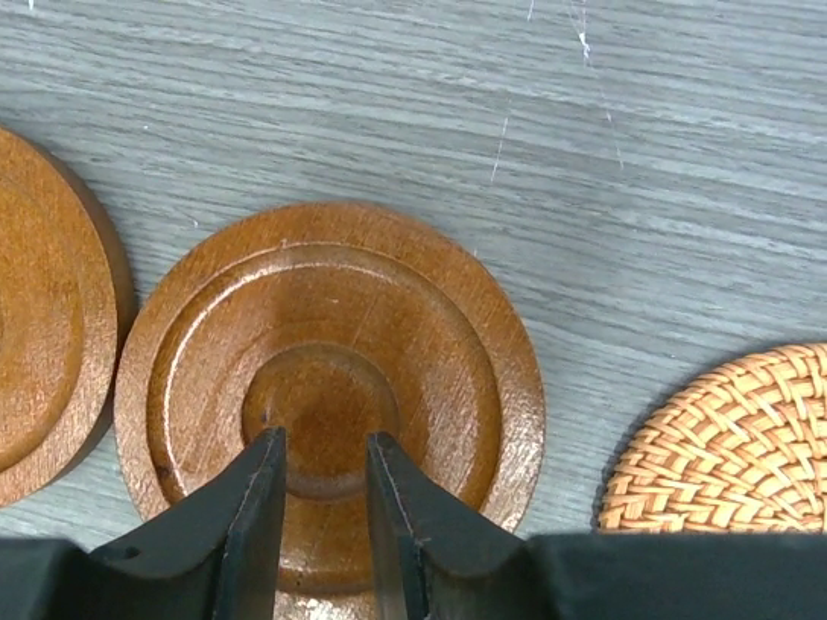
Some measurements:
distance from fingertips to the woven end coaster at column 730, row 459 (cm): 9.9
